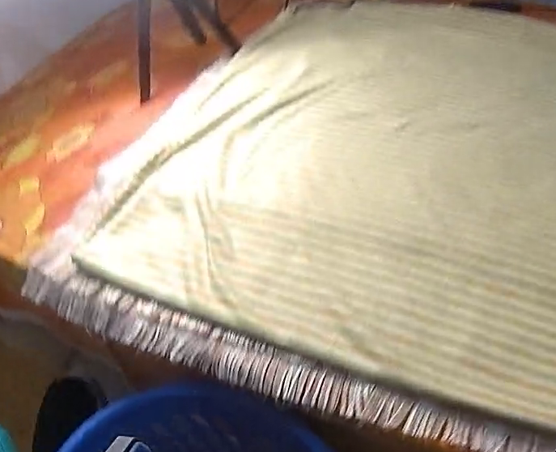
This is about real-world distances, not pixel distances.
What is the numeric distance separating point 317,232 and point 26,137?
0.497m

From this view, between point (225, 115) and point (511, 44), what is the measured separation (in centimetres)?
32.3

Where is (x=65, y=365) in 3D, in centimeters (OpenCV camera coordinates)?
(-35.5, 21.5, 74.6)

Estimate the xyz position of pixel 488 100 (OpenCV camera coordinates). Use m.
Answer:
(0.189, -0.122, 0.422)

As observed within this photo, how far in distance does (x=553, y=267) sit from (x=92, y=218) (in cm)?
37.1

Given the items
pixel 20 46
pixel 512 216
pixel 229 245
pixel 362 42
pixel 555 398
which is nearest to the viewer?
pixel 555 398

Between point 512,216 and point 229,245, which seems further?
point 229,245

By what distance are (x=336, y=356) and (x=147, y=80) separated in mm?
430

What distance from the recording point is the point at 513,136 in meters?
0.380

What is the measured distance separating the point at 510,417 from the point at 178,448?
11.36 inches

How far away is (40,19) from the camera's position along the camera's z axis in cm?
85.8

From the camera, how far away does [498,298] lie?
11.05 inches

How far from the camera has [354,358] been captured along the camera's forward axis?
0.273 meters

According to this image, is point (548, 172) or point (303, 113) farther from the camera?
point (303, 113)

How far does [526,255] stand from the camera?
29.5 centimetres

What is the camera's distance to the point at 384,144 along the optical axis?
1.318 feet

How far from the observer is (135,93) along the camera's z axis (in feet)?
2.011

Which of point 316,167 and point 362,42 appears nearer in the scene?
point 316,167

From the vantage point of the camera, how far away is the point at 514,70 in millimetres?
452

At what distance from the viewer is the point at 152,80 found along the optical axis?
0.625 metres

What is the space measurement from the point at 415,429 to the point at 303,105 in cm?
31.8

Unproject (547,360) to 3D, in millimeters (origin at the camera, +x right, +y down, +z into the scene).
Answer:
(152, 73, 245)

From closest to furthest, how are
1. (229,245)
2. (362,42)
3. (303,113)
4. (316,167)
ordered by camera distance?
(229,245)
(316,167)
(303,113)
(362,42)
